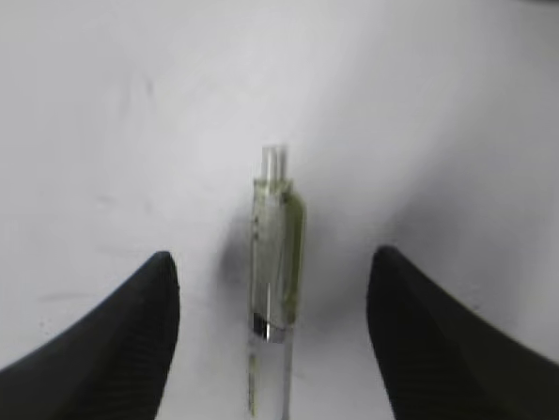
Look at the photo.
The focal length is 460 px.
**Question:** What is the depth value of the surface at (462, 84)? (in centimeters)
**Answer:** roughly 11.9 centimeters

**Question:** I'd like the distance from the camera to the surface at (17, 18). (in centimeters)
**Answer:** roughly 13.4 centimeters

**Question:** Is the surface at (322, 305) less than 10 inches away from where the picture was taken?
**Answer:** yes

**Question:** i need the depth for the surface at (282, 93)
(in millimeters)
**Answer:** roughly 126 millimeters

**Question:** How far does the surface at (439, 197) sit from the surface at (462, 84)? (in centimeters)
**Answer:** roughly 3.0 centimeters

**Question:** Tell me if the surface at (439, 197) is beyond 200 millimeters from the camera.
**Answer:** no

